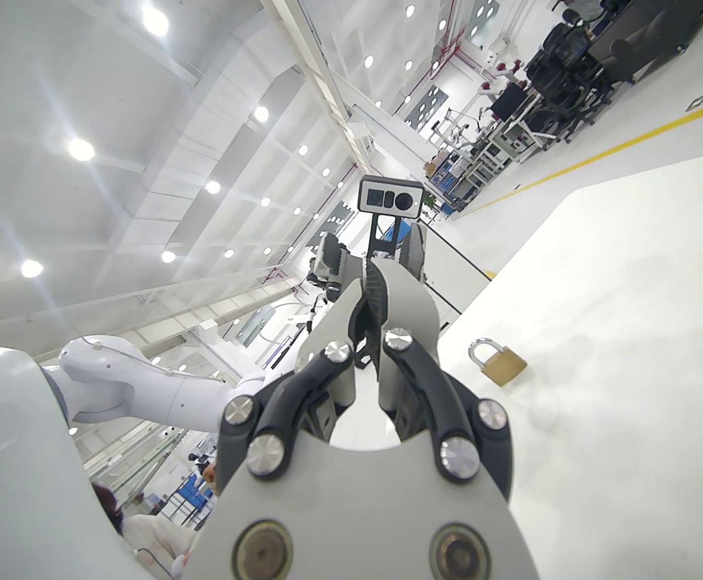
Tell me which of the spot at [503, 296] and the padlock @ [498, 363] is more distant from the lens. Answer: the spot at [503, 296]
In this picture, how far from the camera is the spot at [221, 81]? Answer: ~300 cm
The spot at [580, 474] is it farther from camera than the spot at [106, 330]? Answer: no
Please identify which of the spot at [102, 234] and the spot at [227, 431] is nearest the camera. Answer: the spot at [227, 431]
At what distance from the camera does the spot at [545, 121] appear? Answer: ~343 cm
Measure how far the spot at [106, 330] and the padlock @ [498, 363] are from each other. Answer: ~558 cm
